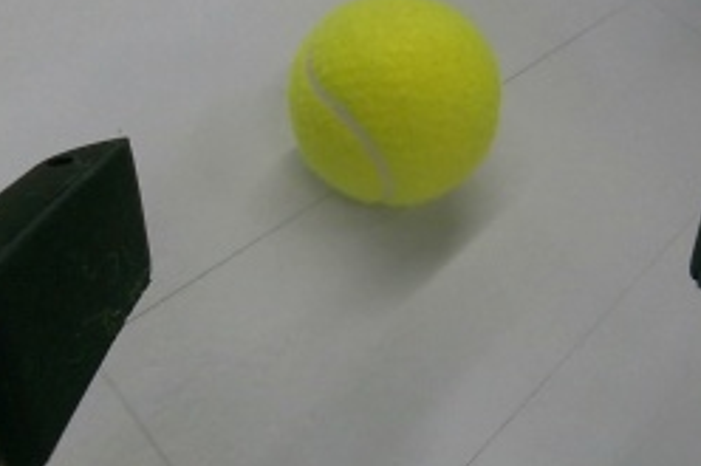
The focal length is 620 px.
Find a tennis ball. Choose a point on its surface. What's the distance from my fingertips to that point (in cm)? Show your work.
Where the fingertips would meet: pixel (408, 194), depth: about 10.8 cm
Tennis ball: pixel (397, 86), depth: about 16.4 cm
Ahead = object depth - fingertip depth = 16.4 - 10.8 = 5.6 cm
Right of the fingertips: about -0.1 cm
Down from the fingertips: about -3.1 cm
Total distance = sqrt(ahead^2 + right^2 + down^2) = sqrt(5.6^2 + (-0.1)^2 + (-3.1)^2) = 6.4 cm
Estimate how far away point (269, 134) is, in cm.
22.4
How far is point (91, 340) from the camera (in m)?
0.079
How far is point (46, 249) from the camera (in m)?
0.070
